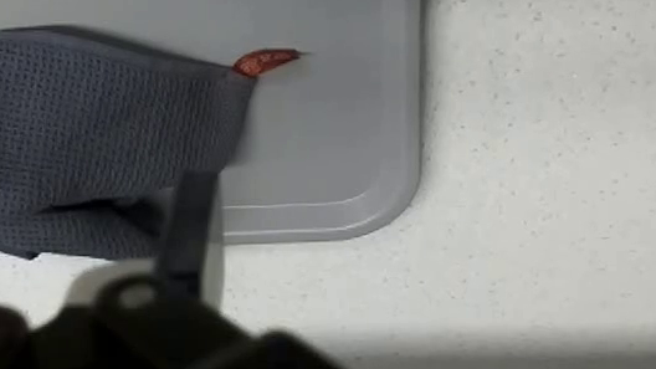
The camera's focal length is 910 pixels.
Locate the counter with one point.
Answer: (553, 60)
